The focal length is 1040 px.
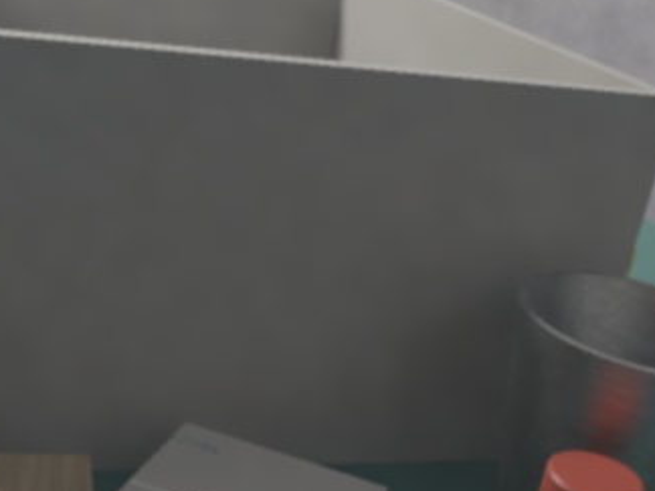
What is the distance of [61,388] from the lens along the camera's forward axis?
392 millimetres

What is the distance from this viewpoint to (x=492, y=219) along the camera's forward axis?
1.390 ft

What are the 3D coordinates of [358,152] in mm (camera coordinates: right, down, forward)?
(11, -34, 394)

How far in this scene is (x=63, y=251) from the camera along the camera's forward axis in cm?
37.2

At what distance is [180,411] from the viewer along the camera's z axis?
1.353 ft

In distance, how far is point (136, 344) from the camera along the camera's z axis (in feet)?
1.296

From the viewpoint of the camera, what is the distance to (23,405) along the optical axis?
0.390 metres

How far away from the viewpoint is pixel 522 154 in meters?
0.417

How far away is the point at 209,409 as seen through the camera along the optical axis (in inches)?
16.39

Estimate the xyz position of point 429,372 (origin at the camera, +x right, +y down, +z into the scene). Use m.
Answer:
(0.043, 0.055, 0.443)

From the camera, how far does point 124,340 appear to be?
1.289 feet
